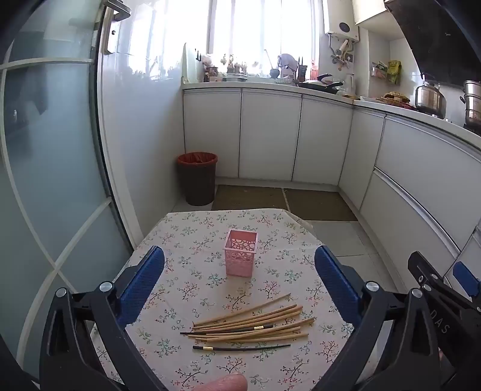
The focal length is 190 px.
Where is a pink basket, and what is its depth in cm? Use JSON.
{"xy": [241, 243], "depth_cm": 41.2}
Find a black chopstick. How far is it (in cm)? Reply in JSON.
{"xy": [201, 348], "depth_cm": 25.8}
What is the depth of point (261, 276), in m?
0.434
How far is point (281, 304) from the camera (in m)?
0.360
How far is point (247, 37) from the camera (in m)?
1.325
